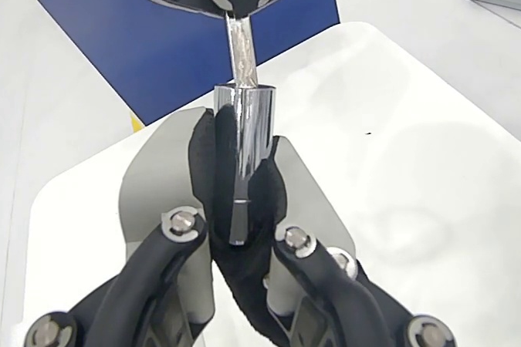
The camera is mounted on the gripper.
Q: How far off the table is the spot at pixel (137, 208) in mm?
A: 294
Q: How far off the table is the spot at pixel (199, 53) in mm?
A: 34
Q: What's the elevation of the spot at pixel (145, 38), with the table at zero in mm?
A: 100
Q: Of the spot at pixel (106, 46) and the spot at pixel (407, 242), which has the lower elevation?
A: spot at pixel (407, 242)
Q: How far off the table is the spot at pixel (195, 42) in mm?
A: 56
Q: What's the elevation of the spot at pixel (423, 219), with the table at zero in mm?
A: 0
